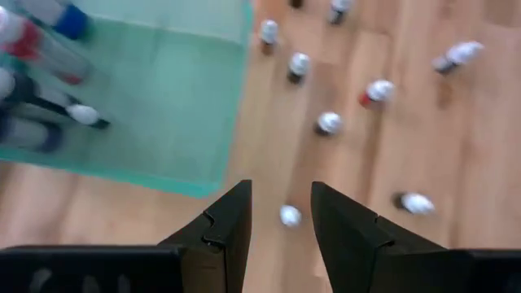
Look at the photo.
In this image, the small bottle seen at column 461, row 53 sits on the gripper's right.
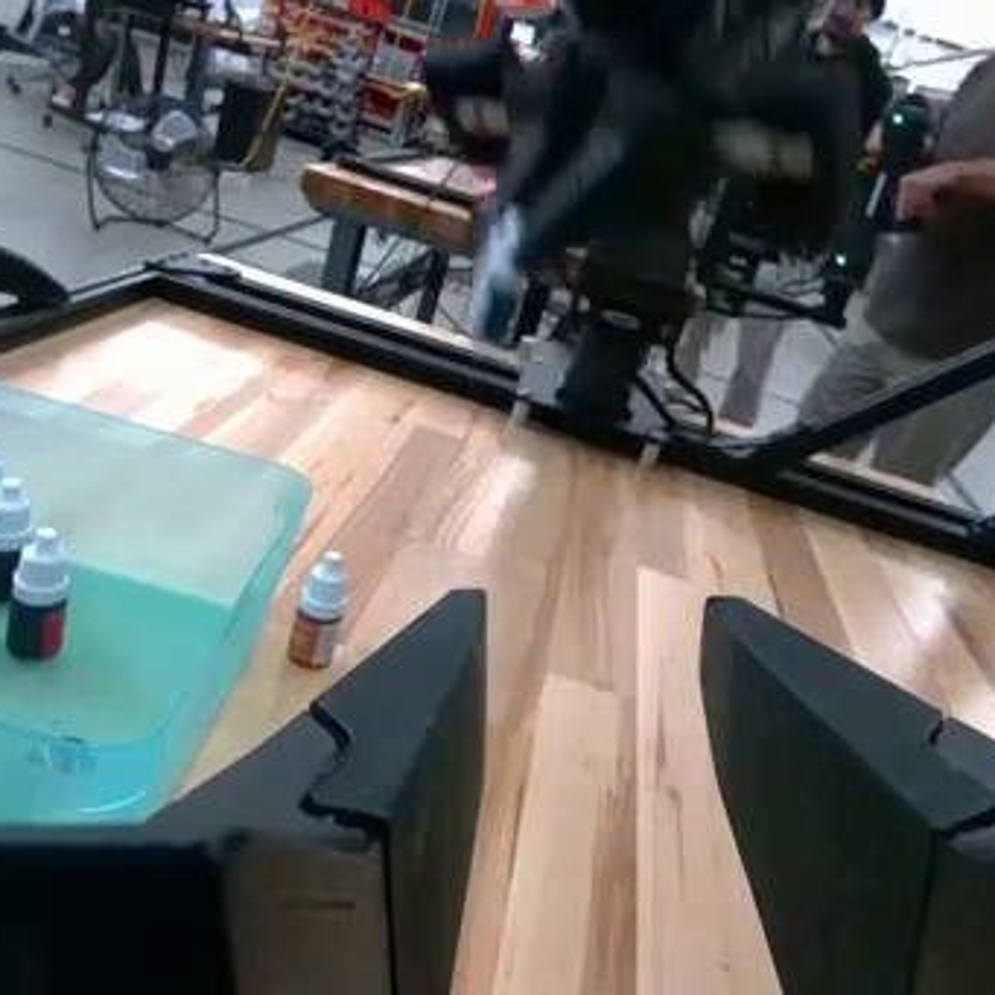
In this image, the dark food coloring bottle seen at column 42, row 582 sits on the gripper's left.
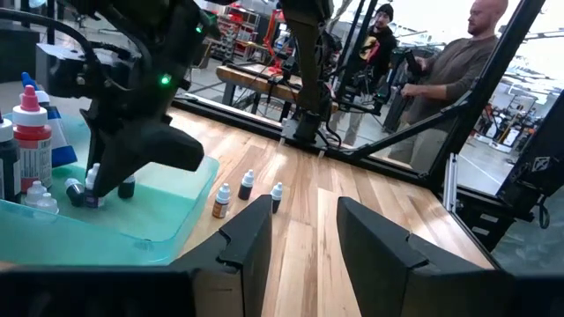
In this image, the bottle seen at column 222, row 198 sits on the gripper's left.
